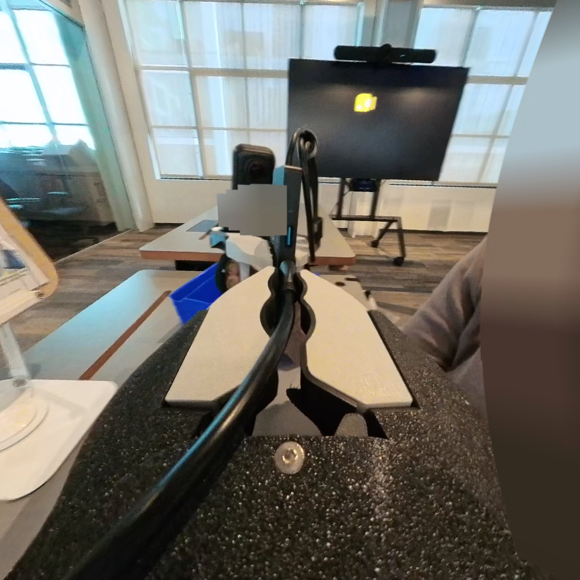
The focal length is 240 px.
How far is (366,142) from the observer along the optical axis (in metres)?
2.484

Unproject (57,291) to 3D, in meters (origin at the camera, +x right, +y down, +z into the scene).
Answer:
(-2.007, 0.012, 2.102)

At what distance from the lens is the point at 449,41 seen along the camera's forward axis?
3.134 m

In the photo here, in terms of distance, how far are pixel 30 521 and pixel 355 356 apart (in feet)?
1.386

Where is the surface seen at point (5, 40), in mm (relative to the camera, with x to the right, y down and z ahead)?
(-3543, -3107, 3032)

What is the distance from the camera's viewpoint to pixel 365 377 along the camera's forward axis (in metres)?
0.069

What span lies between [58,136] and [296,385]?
512.2 centimetres

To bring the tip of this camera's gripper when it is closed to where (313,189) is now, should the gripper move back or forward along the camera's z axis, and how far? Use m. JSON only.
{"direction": "forward", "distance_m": 0.022}

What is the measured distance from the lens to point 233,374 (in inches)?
2.74

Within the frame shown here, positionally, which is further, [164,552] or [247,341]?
[247,341]

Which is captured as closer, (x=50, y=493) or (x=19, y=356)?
(x=50, y=493)

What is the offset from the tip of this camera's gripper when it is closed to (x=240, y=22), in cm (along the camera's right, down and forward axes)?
(-62.7, -341.6, 297.0)

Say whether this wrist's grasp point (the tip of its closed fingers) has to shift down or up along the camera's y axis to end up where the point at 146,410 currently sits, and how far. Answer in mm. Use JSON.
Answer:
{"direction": "down", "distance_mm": 40}

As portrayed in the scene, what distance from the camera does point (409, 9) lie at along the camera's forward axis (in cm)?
286.5

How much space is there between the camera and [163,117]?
3.588 metres

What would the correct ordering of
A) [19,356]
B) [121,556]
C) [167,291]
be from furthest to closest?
[167,291], [19,356], [121,556]

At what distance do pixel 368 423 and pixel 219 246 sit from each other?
0.599 ft

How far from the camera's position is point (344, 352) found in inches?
3.01

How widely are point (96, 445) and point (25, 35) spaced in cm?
538.7

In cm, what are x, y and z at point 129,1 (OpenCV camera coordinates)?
(-200.3, -359.4, 303.6)

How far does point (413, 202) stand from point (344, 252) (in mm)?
3844

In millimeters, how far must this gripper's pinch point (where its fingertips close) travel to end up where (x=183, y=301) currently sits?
414

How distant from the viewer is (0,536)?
253 millimetres

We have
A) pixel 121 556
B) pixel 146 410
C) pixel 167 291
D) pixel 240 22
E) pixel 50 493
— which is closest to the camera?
pixel 121 556

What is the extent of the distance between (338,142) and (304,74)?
2.104 feet

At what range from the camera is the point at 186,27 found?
10.311ft

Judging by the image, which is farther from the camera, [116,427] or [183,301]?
[183,301]
